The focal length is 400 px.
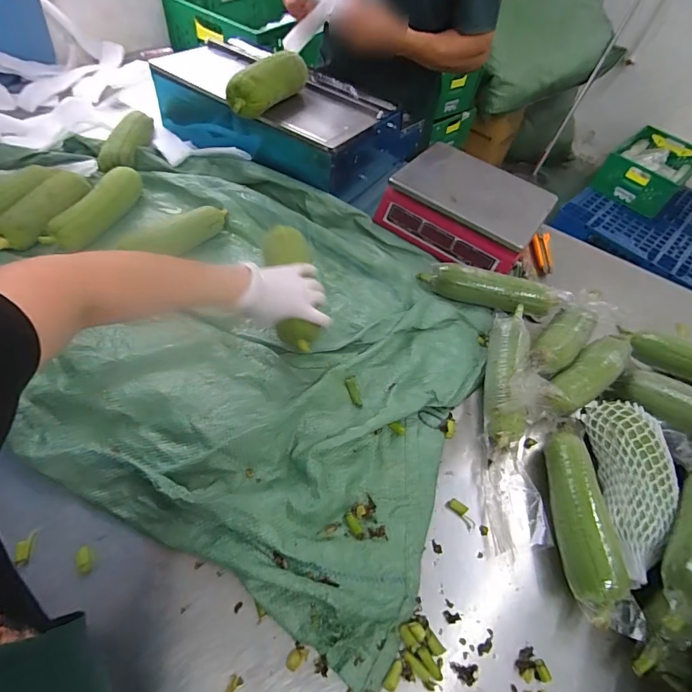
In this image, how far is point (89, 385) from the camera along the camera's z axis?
1.799ft

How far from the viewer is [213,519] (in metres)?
0.46

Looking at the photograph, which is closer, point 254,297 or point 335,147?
point 254,297

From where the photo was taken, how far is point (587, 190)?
209.1cm

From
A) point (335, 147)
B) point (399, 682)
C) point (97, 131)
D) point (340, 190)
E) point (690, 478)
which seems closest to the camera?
point (399, 682)

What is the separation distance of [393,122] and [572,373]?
0.63 metres

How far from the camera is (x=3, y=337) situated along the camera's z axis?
0.872 ft

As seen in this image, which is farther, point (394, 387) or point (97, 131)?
point (97, 131)

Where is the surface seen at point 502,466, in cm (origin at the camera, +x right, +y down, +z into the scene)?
(21.2, 16.3, 54.2)

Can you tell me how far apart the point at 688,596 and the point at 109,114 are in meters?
1.45

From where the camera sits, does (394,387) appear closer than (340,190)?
Yes

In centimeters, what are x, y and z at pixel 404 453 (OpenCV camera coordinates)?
(8.2, 15.1, 56.1)

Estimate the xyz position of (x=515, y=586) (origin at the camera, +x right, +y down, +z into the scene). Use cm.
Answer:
(20.6, 29.1, 48.4)

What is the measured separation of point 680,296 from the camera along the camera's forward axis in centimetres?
77.3

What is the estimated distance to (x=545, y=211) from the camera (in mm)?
765

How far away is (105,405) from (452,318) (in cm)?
55.4

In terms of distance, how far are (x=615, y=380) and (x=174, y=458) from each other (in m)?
0.68

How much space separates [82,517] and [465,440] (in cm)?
51.3

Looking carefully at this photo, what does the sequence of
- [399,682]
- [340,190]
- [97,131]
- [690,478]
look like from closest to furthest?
[399,682], [690,478], [340,190], [97,131]

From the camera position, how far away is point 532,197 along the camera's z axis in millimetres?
763

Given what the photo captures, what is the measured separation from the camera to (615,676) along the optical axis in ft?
1.46

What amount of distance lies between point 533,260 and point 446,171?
0.26 m

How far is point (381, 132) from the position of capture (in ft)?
2.77
